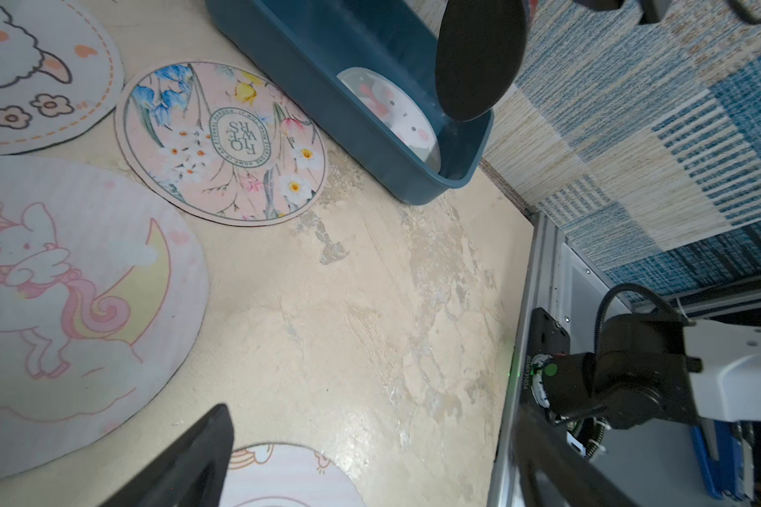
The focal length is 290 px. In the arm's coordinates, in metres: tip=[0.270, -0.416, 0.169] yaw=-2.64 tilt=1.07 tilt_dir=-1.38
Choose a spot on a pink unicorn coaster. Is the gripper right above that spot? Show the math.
Pink unicorn coaster: pixel (92, 272)
Spot straight below the gripper: (278, 427)
Gap right in the image: about -0.131 m
Gap up in the image: about 0.081 m
Image right, in the arm's axes = (cos(yaw), sin(yaw)) = (cos(-2.64), sin(-2.64)) = (-0.877, -0.481)
Image up, in the arm's axes = (-sin(yaw), cos(yaw)) = (0.481, -0.877)
Move = gap right * image right + gap up * image up = -0.131 * (-0.877, -0.481) + 0.081 * (0.481, -0.877) = (0.154, -0.008) m
New position = tip + move = (0.270, -0.416) + (0.154, -0.008) = (0.424, -0.424) m
Length of the move = sqrt(0.154^2 + (-0.008)^2) = 0.154 m
Lined up (within 0.02 m)? 0.154 >= 0.02, so no
